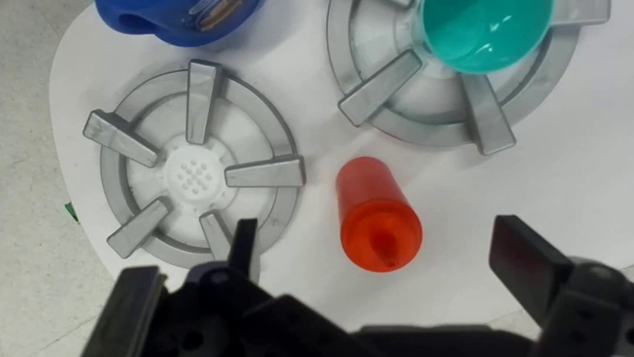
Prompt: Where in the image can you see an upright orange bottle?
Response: (378,218)

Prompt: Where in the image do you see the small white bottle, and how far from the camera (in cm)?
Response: I can't answer that: there isn't a small white bottle in the photo.

